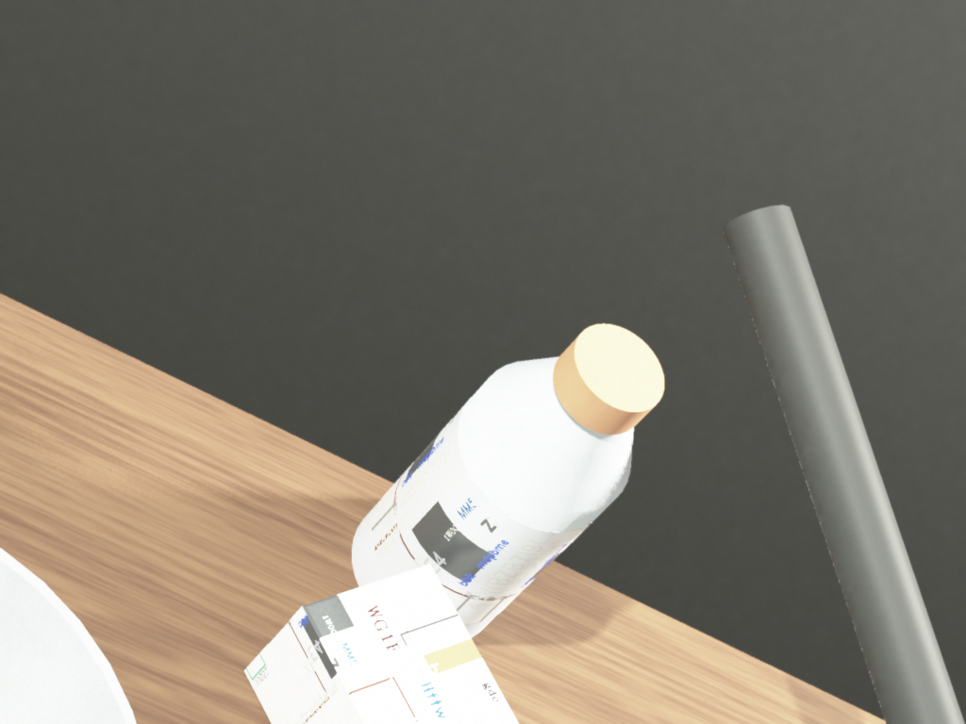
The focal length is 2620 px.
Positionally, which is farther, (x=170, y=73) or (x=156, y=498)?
(x=170, y=73)

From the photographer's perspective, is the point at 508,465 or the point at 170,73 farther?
the point at 170,73

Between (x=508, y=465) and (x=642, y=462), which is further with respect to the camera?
(x=642, y=462)

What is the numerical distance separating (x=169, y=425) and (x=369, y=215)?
40.5cm

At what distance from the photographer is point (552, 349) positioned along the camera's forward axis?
50.03 inches

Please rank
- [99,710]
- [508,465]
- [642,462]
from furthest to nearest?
[642,462], [508,465], [99,710]

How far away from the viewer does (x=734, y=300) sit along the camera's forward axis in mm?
1222

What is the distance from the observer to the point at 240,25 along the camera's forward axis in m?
1.152

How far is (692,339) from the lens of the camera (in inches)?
49.11

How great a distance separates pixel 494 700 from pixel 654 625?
119mm

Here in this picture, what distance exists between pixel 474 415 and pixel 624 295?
46.2 cm

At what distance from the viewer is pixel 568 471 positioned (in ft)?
2.516

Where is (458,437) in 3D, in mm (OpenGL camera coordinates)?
(-7, -23, -786)

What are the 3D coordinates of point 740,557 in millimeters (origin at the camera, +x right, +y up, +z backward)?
(133, -102, -1363)

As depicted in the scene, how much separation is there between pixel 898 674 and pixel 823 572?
1.959ft

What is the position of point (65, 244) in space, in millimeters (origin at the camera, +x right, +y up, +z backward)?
(-204, 57, -1280)

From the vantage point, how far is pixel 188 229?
4.120ft

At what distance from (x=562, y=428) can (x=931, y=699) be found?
0.133 m

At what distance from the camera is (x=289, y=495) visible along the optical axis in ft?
2.758

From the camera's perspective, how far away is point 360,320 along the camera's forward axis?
128.1cm

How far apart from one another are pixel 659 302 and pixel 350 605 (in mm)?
486

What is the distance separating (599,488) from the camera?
77.5cm

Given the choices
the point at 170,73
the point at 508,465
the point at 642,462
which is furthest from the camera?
the point at 642,462
